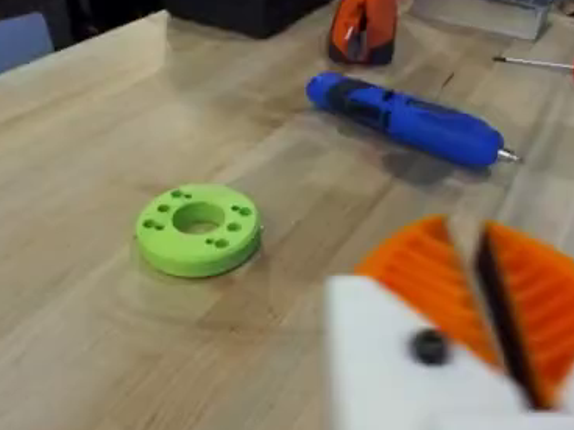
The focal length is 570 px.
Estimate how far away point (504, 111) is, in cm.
62.2
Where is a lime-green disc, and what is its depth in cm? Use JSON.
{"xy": [198, 222], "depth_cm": 43.8}
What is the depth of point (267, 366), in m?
0.343
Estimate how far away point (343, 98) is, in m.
0.564
